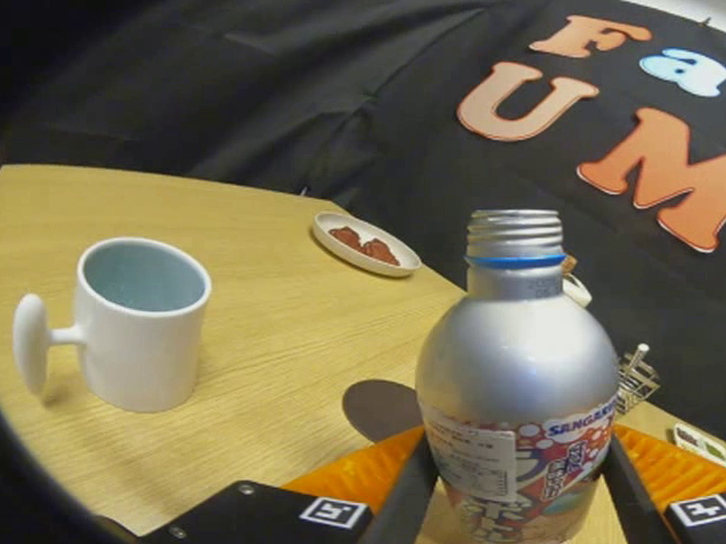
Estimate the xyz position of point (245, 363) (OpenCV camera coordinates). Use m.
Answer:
(-0.100, 0.079, 0.293)

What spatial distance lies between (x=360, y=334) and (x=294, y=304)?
0.08m

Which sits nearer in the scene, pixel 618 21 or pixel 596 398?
pixel 596 398

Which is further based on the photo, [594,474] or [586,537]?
[586,537]

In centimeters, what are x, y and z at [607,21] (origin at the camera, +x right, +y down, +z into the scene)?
(51.3, -76.8, 62.8)

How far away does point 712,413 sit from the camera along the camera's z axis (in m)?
0.53

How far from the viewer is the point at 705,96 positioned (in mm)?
506

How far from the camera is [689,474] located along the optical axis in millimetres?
64

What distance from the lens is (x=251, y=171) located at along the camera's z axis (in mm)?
935

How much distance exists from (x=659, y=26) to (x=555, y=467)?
3.621ft

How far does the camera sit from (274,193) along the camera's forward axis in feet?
2.43

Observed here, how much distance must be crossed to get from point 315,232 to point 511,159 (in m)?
0.49

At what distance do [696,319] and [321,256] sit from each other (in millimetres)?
750

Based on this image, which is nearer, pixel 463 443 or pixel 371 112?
pixel 463 443

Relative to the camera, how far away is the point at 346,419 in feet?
0.94

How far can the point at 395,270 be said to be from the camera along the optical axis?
610 mm

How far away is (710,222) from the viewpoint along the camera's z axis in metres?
0.54

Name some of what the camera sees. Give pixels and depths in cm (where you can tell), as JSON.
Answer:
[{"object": "wooden table", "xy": [275, 326], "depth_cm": 36.2}, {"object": "small white dish", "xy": [365, 242]}, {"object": "silver aluminium bottle", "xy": [516, 376], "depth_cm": 8.6}, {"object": "dark round coaster", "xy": [381, 408], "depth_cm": 31.6}, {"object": "white cup", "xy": [145, 326]}]
